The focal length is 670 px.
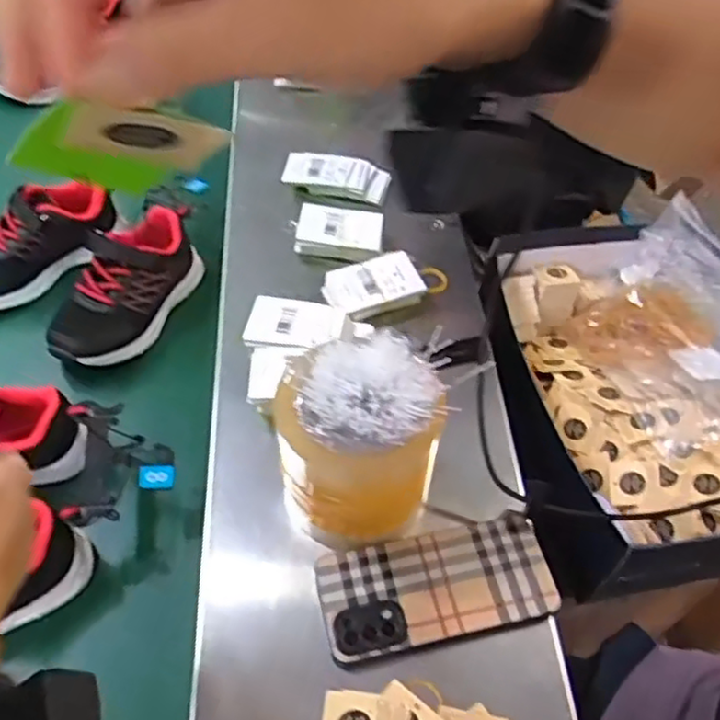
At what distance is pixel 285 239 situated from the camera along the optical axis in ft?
2.227

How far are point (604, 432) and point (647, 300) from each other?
17.7 centimetres

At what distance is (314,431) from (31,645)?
25.2 cm

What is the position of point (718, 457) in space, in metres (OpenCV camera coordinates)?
(0.333, 0.090, 0.599)

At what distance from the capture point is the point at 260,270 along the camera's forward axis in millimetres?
654

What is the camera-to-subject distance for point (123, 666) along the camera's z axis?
0.448m

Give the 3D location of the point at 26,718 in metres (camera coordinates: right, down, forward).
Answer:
(-0.107, 0.115, 0.210)

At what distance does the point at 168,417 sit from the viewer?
560mm

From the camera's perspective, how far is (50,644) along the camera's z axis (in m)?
0.449

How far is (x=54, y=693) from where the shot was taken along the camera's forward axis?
0.797ft

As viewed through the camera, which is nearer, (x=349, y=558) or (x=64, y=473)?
(x=349, y=558)

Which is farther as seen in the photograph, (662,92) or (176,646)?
(176,646)

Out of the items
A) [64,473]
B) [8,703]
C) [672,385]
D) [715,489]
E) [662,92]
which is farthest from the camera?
[672,385]

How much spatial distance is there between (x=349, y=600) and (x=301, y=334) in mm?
226

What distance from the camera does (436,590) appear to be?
1.448 feet

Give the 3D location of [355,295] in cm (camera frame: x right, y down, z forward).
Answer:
(-0.4, -5.6, 60.1)

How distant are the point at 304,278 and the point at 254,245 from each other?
0.058 meters

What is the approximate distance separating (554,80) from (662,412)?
1.577ft

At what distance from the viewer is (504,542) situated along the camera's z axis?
46.5 cm

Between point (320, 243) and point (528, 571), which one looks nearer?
point (528, 571)

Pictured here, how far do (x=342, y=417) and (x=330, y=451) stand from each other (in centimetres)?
2.4

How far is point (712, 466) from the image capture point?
0.593m

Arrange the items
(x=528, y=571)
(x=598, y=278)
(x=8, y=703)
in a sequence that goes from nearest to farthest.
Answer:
(x=8, y=703), (x=528, y=571), (x=598, y=278)
